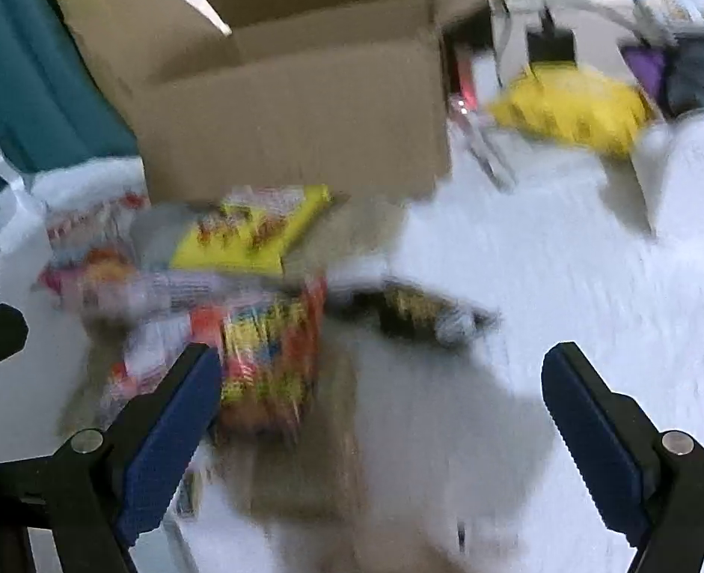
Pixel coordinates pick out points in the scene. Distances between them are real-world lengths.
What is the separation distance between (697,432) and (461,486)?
0.396 ft

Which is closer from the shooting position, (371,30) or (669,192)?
(669,192)

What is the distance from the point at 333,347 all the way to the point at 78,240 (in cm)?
25.0

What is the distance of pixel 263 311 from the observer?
246 millimetres

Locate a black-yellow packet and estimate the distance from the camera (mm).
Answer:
[426, 314], 248 mm

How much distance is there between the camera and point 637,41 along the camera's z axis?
0.296 m

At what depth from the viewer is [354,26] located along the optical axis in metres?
0.494

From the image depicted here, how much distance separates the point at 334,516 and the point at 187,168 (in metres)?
0.303

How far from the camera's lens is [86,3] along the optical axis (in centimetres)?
38.7

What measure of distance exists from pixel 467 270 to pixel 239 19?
43.6cm

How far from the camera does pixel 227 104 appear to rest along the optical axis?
13.28 inches

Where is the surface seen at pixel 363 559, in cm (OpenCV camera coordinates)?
(0.3, 12.1, 17.8)

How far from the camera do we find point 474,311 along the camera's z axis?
25.5 cm

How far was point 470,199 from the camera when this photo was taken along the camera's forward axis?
0.354m

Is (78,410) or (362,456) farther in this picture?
(78,410)

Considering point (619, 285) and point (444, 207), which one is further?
point (444, 207)

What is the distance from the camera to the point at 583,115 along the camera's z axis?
1.036 ft

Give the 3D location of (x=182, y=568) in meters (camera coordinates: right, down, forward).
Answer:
(-0.082, 0.138, 0.181)
